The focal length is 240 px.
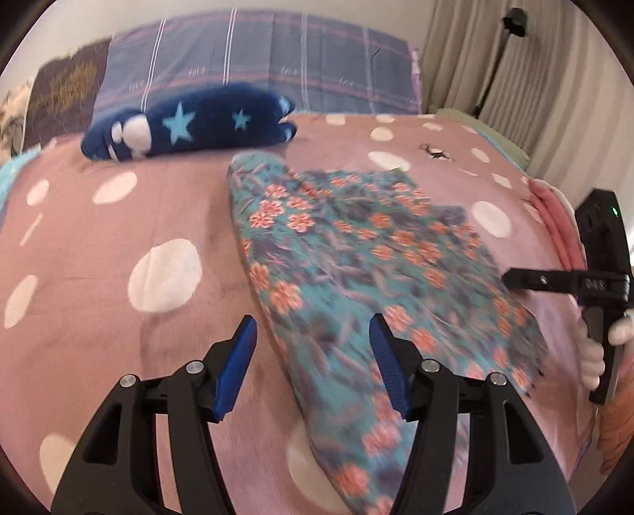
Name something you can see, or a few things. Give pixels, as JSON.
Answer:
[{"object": "orange sleeve", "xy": [613, 432]}]

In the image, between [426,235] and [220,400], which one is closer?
[220,400]

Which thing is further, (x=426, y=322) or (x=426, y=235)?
(x=426, y=235)

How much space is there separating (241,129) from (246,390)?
0.920 feet

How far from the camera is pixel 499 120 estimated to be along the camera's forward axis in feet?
2.617

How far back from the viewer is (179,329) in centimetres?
12.9

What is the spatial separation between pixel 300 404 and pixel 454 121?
103.2cm

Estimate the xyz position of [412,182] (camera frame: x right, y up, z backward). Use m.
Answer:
(0.133, 0.103, -0.301)

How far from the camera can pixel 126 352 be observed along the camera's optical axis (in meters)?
0.108

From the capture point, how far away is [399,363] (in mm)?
78

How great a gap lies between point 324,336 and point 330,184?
0.556ft

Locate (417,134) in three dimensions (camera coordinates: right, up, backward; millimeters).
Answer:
(318, 385, -641)

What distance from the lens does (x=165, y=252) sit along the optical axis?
0.545ft

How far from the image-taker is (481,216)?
28.4 centimetres

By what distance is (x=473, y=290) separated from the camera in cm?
18.0

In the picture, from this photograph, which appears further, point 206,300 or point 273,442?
point 206,300

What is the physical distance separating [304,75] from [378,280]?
36.50 inches

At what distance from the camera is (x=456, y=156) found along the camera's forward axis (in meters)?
0.564
